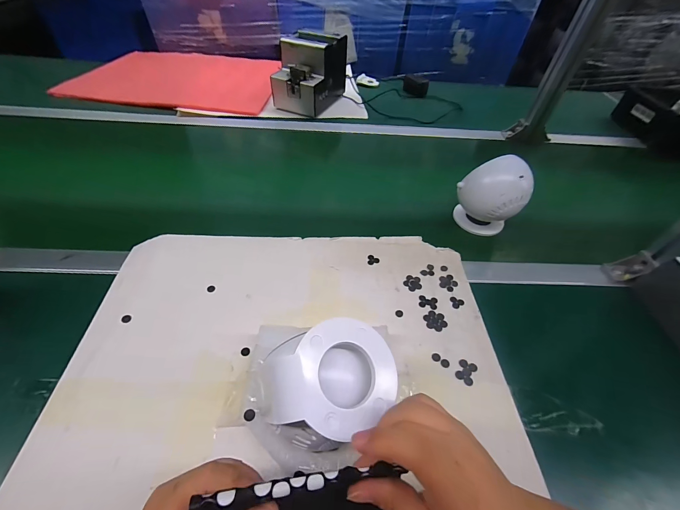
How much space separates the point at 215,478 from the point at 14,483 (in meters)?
0.24

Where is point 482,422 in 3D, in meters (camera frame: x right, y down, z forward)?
(0.153, 0.179, 0.320)

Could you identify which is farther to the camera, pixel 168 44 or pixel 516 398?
pixel 168 44

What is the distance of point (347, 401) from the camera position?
22.5 centimetres

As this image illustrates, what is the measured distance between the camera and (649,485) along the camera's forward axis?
296 millimetres

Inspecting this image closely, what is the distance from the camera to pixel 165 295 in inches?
15.56

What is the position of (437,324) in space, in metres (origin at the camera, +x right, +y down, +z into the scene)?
(0.126, 0.091, 0.388)

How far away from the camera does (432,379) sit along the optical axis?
0.34 m

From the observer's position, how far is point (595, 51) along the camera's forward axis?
3.490 feet

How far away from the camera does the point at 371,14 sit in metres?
0.94

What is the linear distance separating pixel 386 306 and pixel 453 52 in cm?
103.9

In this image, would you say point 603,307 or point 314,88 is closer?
point 603,307

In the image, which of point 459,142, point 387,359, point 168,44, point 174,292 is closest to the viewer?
point 387,359

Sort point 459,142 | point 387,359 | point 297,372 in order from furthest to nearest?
point 459,142
point 387,359
point 297,372

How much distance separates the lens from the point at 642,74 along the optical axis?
3.788 feet

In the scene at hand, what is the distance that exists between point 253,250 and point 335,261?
12.6 cm

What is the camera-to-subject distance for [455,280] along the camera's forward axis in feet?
1.43

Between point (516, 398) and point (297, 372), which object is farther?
point (516, 398)

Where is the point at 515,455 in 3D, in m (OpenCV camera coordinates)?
(0.178, 0.202, 0.301)

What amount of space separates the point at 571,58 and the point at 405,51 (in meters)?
0.56

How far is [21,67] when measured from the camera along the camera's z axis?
0.92 meters

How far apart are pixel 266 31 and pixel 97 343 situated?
1049 millimetres

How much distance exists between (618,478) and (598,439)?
0.04 meters
